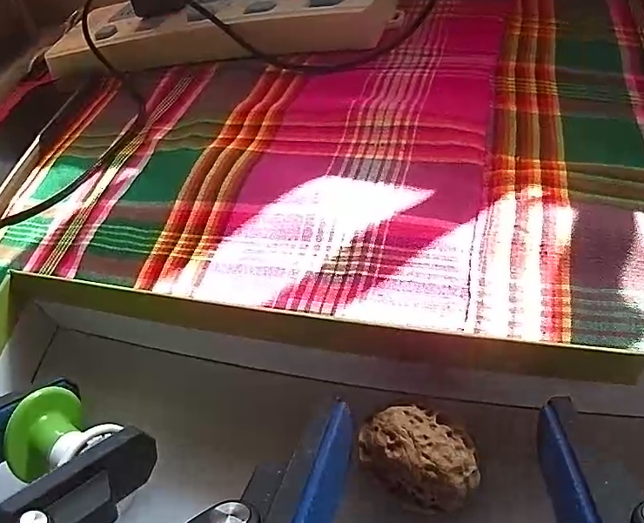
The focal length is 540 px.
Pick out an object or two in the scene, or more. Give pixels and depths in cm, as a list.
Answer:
- spool (51, 437): 13.6 cm
- white power strip (242, 20): 28.8 cm
- walnut (419, 456): 11.0 cm
- box (405, 341): 12.6 cm

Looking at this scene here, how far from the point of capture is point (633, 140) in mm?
199

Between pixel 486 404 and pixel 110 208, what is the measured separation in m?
0.186

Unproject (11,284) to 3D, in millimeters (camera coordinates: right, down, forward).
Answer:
(-114, 7, 171)

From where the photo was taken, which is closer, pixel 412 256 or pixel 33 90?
pixel 412 256

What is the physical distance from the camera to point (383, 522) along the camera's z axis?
0.127 metres

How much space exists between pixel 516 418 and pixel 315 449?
0.211 ft

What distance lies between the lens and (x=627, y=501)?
0.228ft

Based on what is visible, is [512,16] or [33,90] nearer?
[512,16]

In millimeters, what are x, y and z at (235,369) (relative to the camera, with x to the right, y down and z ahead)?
(-28, 33, 166)

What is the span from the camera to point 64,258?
0.739 feet

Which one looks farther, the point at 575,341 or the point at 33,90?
the point at 33,90

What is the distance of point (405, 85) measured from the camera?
250mm

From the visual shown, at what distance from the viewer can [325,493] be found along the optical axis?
0.094 metres

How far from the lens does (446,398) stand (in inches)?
5.55

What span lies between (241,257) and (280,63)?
13.3 centimetres

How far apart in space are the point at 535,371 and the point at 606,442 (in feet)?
0.108

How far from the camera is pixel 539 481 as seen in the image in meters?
0.123
